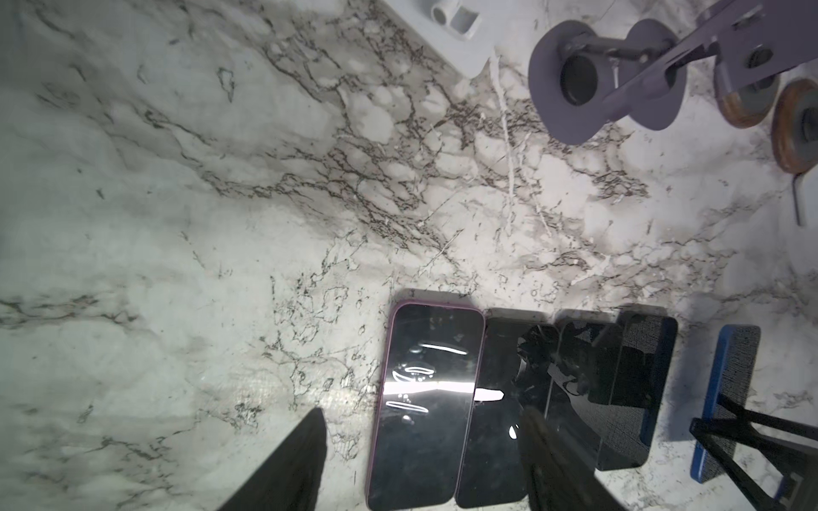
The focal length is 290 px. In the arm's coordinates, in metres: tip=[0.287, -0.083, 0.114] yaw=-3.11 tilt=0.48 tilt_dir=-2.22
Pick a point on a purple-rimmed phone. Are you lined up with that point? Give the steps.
Purple-rimmed phone: at (436, 332)
Where the gripper would land: (367, 326)
Offset right in the image ≈ 0.046 m
Offset up in the image ≈ -0.005 m
Image right, in the arm's axes = (cos(yaw), sin(yaw)) = (cos(-3.11), sin(-3.11)) = (-1.000, -0.032)
Image up, in the arm's axes = (-sin(yaw), cos(yaw)) = (0.032, -1.000)
Move = offset right × image right + offset up × image up = 0.046 × (-1.000, -0.032) + (-0.005) × (0.032, -1.000) = (-0.046, 0.004) m
Goal = tip + move = (0.287, -0.083) + (-0.046, 0.004) = (0.241, -0.079) m
Distance to move = √((-0.046)² + 0.004²) = 0.046 m
Lined up (within 0.02 m)? 0.046 ≥ 0.02, so no
